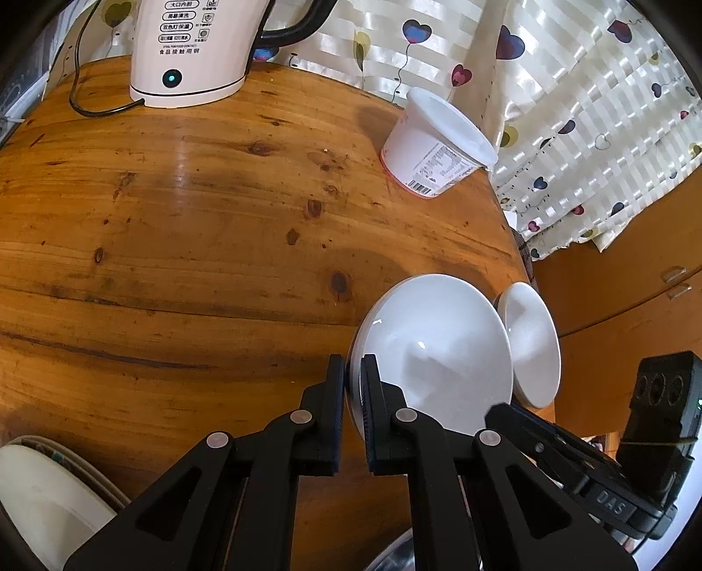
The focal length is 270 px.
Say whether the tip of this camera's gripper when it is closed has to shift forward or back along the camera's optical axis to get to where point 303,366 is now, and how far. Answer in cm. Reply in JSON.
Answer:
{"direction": "forward", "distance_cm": 3.0}

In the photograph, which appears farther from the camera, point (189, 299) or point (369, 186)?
point (369, 186)

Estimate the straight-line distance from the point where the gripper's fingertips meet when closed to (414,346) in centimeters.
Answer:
5.8

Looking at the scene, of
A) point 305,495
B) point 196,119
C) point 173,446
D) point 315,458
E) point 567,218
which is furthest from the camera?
point 567,218

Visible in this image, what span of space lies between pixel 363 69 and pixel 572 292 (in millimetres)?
935

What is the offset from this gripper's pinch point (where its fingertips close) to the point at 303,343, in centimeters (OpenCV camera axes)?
(-2.8, -0.4, 3.5)

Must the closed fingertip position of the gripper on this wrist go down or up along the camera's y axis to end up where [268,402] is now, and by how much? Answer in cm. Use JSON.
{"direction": "down", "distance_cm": 2.8}

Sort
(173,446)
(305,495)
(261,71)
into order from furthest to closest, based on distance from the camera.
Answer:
(261,71), (305,495), (173,446)

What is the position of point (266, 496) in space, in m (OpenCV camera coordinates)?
(-0.019, 0.046, 0.047)

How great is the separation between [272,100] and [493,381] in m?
0.344

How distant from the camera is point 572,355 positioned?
2.293 feet

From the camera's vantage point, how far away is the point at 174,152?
0.166 metres

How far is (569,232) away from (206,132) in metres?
0.954

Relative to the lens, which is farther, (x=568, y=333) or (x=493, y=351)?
(x=568, y=333)

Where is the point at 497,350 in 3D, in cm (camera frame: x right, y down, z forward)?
(9.8, 3.6, 15.5)

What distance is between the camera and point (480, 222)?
0.334 meters

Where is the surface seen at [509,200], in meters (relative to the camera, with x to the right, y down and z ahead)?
(0.516, -0.303, 0.719)

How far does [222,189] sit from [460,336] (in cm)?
20.1

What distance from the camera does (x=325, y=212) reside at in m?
0.212

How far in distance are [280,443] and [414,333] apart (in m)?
0.122

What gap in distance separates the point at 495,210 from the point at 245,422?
0.443 meters

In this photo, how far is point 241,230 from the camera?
17.3cm

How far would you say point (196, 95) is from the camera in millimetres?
181

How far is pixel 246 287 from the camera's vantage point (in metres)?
0.161

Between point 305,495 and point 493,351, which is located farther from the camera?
point 493,351

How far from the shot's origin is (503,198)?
0.714 metres

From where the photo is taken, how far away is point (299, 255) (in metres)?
0.187
